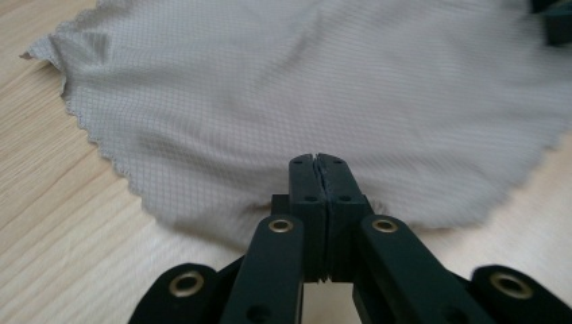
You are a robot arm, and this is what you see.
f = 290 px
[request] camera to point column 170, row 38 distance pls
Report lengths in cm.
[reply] 18.4 cm
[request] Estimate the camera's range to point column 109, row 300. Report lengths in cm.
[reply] 11.8 cm
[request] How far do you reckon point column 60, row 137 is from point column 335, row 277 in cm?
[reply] 16.0 cm
